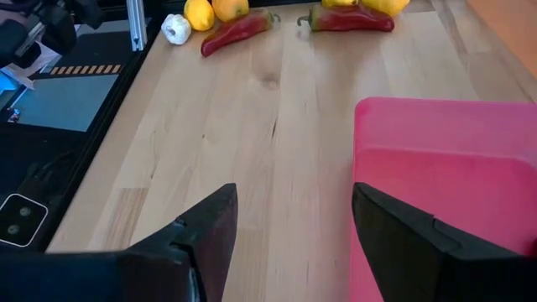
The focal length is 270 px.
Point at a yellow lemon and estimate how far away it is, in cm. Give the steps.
Position in the image: (204, 16)
Endpoints: (185, 15), (213, 15)
Size in the image = 213 − 185 = 28 px
Actual size ≈ 4.8 cm
Distance from the camera = focal length × actual size / size in the image = 270 × 4.8 / 28 = 46.3 cm
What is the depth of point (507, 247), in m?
0.224
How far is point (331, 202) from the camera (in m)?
0.268
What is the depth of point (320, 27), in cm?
41.9
